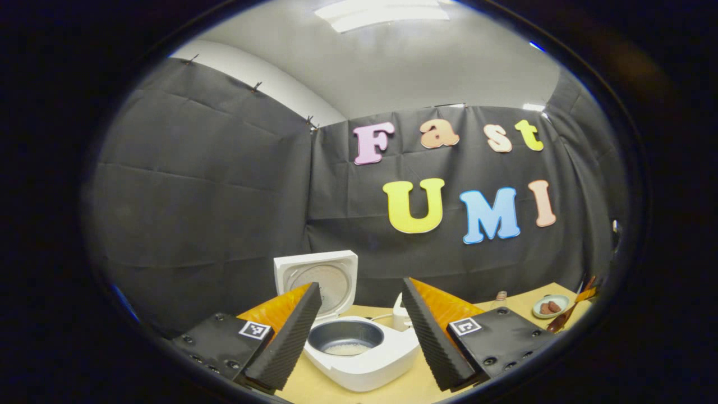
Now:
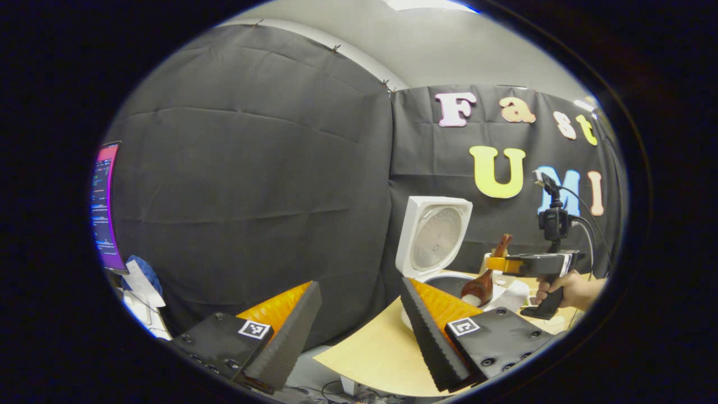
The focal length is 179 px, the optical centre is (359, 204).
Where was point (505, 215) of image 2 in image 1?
[427, 248]
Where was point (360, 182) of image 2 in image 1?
[272, 229]
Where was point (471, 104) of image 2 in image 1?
[388, 135]
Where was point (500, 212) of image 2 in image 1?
[421, 246]
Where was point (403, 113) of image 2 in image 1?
[321, 152]
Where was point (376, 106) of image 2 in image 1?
[293, 148]
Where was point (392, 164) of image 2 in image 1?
[309, 209]
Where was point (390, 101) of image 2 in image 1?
[310, 140]
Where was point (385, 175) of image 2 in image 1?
[302, 220]
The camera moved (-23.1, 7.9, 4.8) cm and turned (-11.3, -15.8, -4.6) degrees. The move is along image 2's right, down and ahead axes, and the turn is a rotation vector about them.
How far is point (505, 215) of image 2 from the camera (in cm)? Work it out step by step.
Match in image 1: (427, 248)
Lens distortion: too large to triangulate
Depth by eye ≈ 74.9 cm
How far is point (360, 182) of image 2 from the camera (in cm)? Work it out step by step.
Match in image 1: (272, 229)
Lens distortion: too large to triangulate
Depth by eye ≈ 98.4 cm
